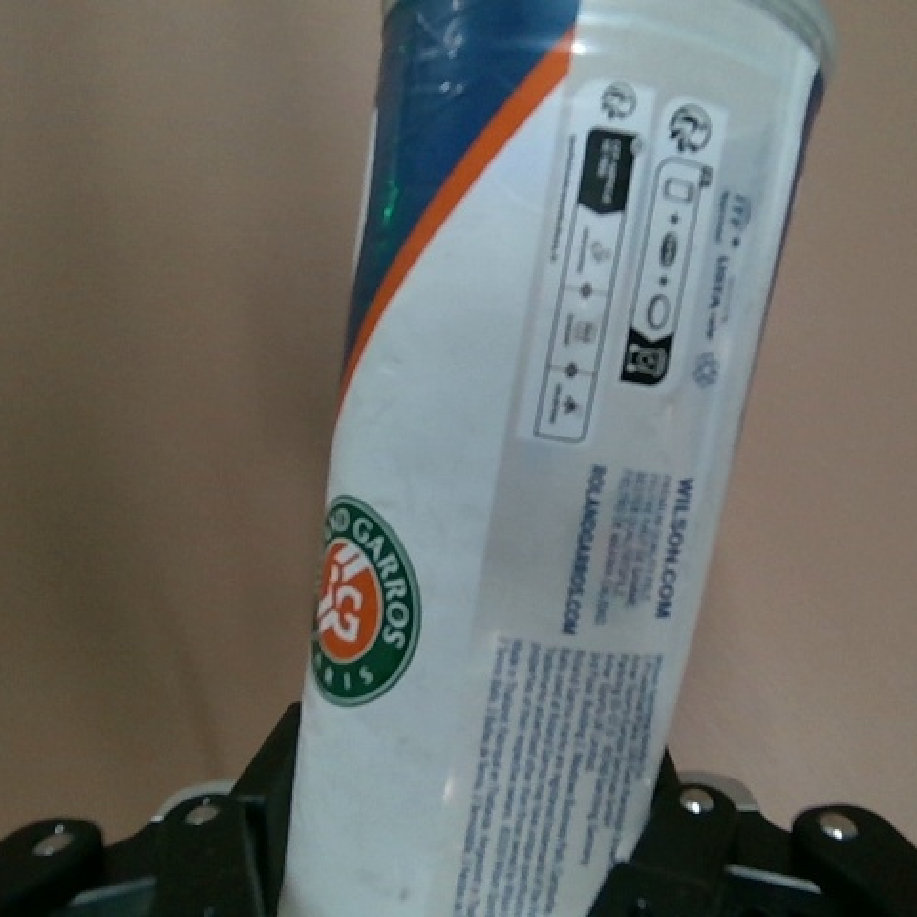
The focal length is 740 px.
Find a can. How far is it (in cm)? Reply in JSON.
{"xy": [583, 170], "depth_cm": 9.2}
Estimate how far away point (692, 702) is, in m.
0.27
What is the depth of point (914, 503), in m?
0.28
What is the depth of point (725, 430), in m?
0.10
